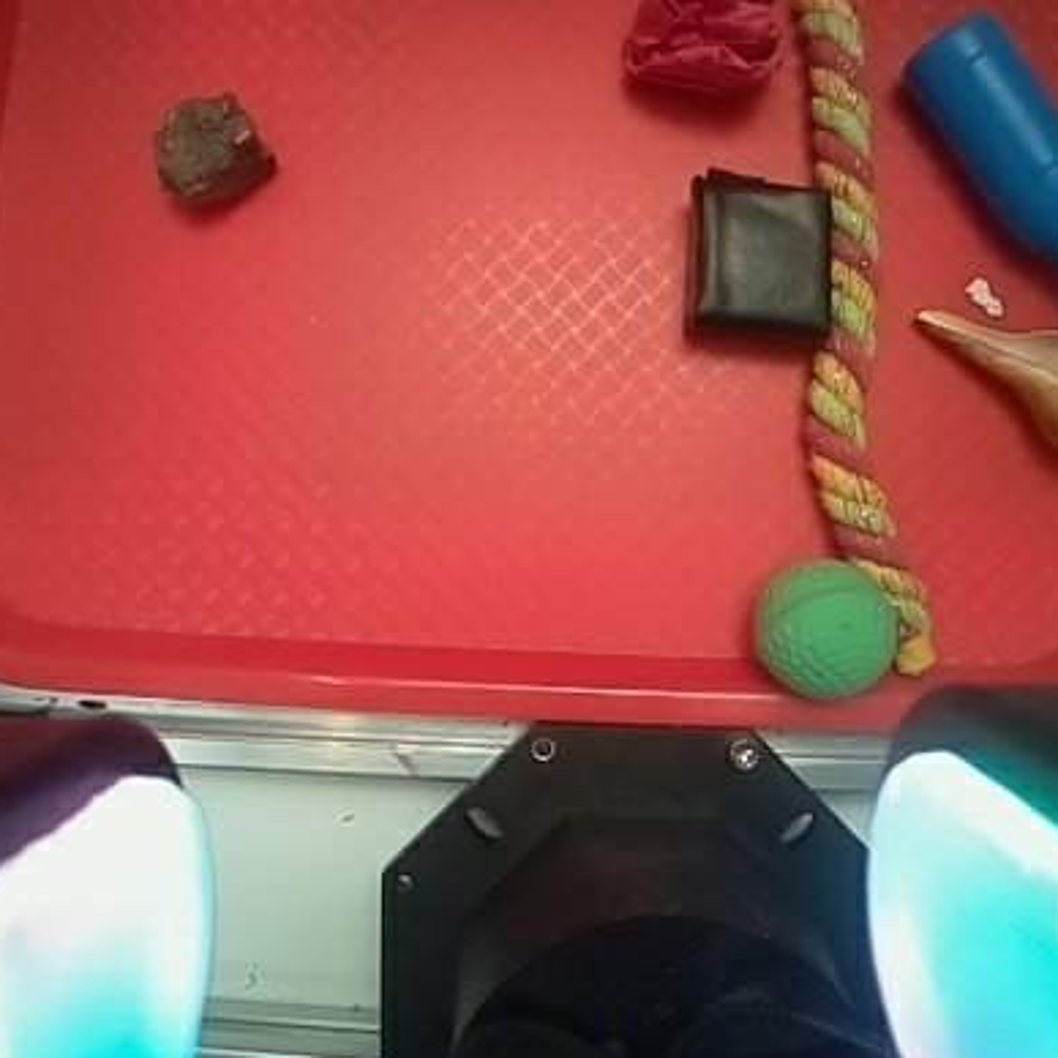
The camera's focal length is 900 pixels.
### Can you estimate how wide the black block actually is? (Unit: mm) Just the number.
42

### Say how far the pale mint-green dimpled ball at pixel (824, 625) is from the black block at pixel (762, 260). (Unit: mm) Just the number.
112

